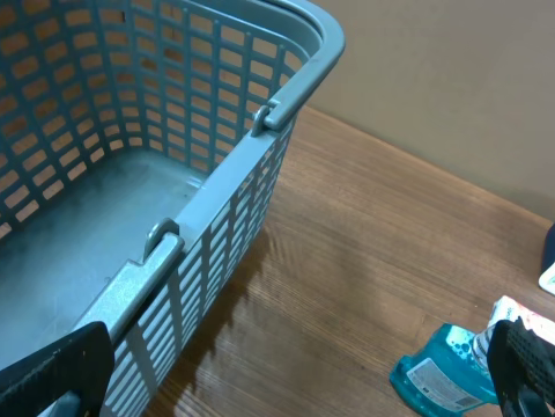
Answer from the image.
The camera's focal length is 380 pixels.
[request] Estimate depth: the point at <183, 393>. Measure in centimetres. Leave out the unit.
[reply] 38.0
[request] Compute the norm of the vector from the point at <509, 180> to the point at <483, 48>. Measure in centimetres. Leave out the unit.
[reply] 22.7
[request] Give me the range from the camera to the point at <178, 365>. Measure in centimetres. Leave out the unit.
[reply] 39.6
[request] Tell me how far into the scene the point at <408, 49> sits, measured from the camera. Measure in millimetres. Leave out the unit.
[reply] 557
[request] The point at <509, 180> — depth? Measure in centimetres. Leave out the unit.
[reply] 60.2
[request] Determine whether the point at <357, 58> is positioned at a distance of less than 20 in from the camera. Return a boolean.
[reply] False
